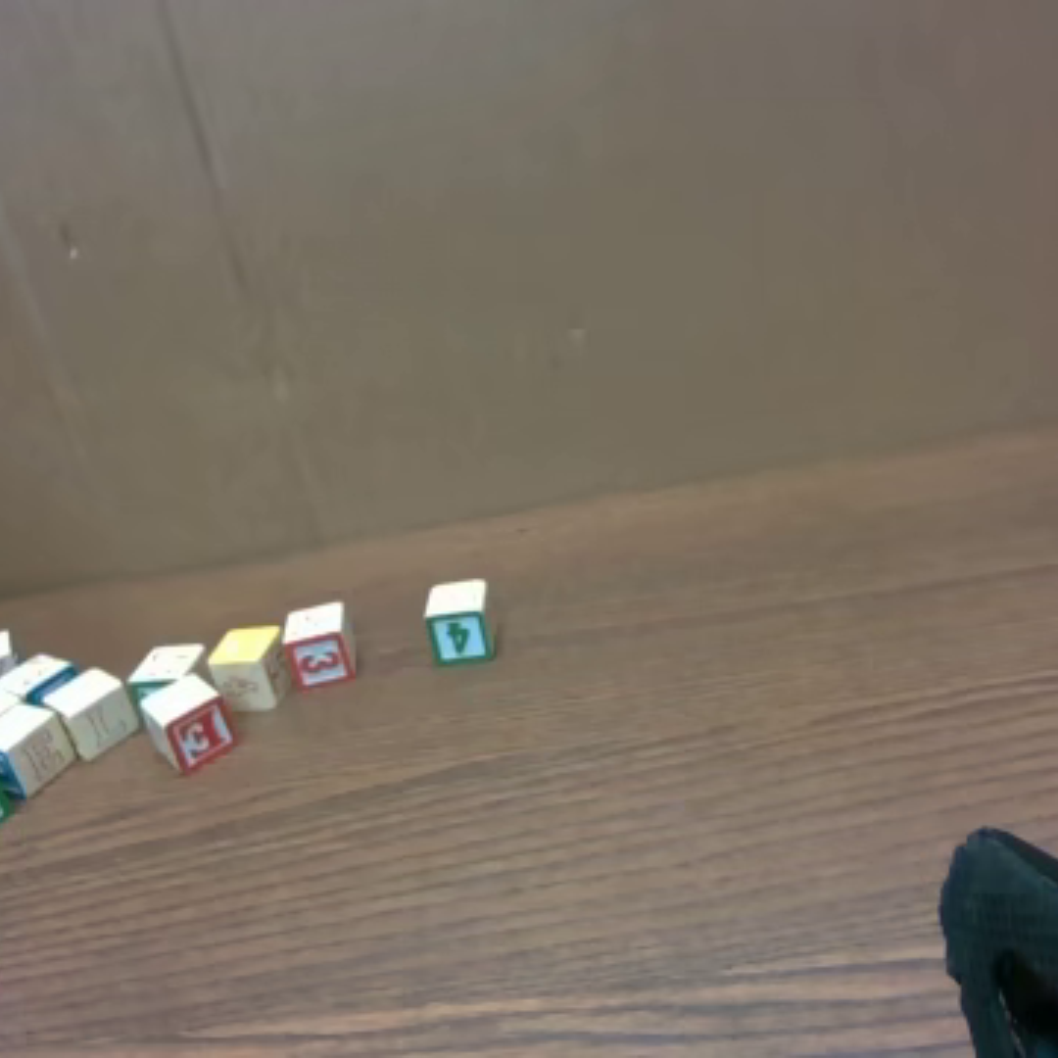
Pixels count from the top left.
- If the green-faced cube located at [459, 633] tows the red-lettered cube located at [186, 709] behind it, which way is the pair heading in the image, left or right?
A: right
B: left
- A
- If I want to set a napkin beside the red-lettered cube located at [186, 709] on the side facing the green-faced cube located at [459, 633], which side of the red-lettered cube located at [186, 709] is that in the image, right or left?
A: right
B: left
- A
